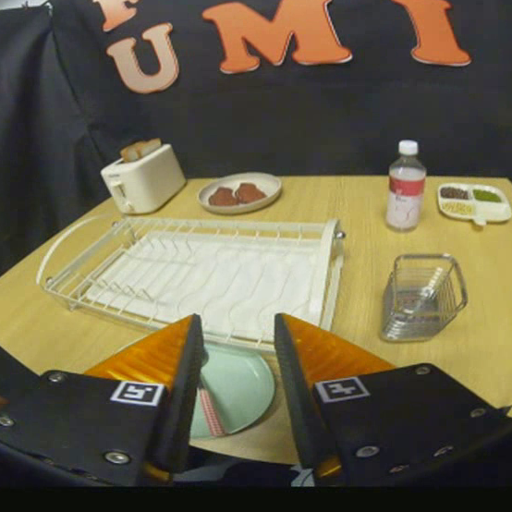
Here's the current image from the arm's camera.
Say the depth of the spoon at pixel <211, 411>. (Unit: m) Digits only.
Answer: 0.228
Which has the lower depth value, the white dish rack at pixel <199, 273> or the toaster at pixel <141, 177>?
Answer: white dish rack
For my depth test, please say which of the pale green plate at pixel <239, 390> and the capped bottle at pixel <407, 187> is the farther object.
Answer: capped bottle
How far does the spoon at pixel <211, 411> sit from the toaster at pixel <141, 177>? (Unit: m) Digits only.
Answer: 0.539
